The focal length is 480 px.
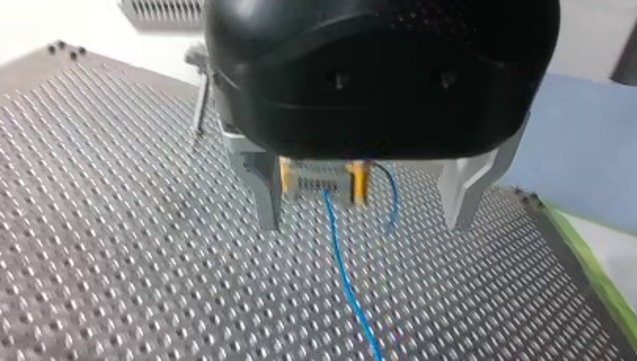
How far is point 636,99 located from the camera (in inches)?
39.59

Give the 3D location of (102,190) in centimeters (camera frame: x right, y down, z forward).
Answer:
(-20.9, 1.0, 46.8)

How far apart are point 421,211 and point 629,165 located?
1.833 feet

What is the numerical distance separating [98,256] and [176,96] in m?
0.37

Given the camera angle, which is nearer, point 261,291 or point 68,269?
point 68,269

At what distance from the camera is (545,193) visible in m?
1.02

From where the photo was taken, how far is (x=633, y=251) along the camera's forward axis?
0.76 metres

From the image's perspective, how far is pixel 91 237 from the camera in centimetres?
40.9

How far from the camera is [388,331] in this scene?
0.42 m

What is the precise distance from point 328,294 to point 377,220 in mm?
167

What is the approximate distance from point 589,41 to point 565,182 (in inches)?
17.21

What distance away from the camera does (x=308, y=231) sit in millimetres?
520

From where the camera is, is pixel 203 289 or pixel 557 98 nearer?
pixel 203 289

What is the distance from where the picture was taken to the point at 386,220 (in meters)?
0.59

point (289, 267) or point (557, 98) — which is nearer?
point (289, 267)

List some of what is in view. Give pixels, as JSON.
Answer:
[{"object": "held connector", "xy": [317, 179]}, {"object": "blue cable", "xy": [350, 295]}]

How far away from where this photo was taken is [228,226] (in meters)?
0.48

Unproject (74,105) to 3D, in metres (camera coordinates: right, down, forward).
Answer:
(-0.297, -0.091, 0.590)
